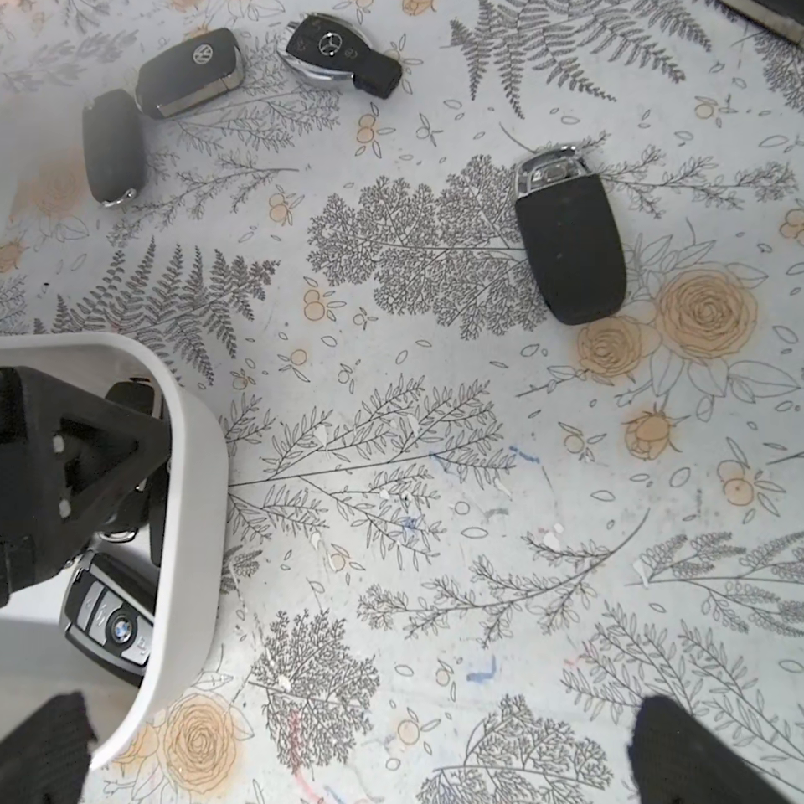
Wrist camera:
Sorting the image centre and the BMW fob by x ascending, which comes first, the centre or the object? Return JSON.
Answer:
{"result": "the object"}
In a sideways sweep starting at the far left edge of the camera view, does the gripper line up with the BMW fob before or after its current spot? Return JSON.
Answer:
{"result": "before"}
